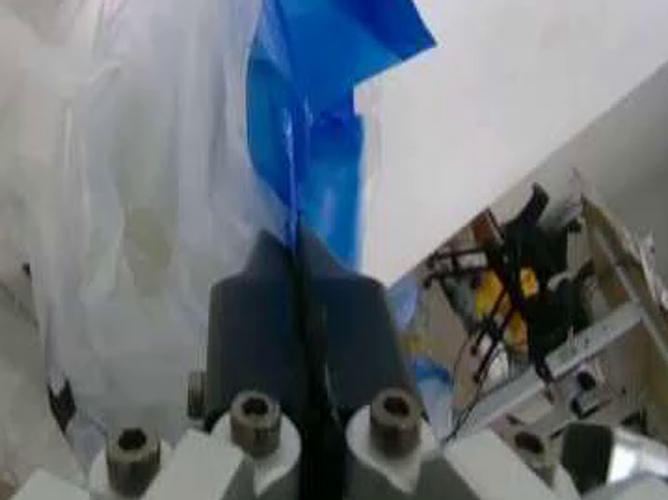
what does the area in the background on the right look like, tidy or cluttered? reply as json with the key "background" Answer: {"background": "cluttered"}
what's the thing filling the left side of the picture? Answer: it's a crinkly, see-through whitish plastic sheet or bag.
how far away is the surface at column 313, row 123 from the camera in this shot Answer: 5.2 inches
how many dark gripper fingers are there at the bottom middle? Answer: there are two dark gripper fingers.
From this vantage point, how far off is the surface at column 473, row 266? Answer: 144.5 inches
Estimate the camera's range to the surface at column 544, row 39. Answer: 22.1 inches
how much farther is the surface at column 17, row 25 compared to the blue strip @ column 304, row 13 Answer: 5.2 inches
